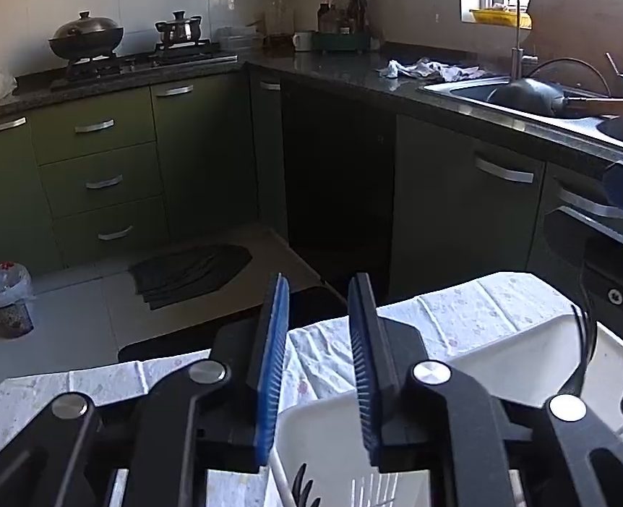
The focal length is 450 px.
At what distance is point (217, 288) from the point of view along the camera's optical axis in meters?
1.688

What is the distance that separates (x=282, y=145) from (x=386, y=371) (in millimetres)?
1532

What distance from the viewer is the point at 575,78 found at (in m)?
0.924

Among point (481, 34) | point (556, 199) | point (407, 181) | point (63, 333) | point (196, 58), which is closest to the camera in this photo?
point (556, 199)

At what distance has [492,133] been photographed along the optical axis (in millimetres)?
726

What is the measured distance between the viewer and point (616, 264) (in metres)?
0.110

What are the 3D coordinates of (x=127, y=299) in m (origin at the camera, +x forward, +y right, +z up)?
(1.626, -0.710, -0.198)

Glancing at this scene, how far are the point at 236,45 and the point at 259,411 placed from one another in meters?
2.189

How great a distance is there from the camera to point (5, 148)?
1291 mm

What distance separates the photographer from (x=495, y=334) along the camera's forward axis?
15.35 inches

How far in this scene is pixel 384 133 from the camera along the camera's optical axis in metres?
1.015

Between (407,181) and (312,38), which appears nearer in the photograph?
(407,181)

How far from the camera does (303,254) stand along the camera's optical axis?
1697 mm

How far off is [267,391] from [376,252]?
1.155m

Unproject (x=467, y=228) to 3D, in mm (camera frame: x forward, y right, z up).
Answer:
(871, 317, 45)

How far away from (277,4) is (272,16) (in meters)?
0.065

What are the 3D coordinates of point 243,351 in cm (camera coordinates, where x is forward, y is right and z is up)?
(9.5, -1.5, -2.1)

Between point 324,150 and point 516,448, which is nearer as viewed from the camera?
point 516,448

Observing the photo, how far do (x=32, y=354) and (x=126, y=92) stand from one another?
100.8cm

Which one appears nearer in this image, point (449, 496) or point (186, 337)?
point (449, 496)

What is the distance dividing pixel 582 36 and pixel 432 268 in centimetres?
74.3

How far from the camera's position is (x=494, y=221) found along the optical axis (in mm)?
799

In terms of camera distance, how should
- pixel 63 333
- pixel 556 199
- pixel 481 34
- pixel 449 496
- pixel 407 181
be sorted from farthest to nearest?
1. pixel 63 333
2. pixel 481 34
3. pixel 407 181
4. pixel 556 199
5. pixel 449 496
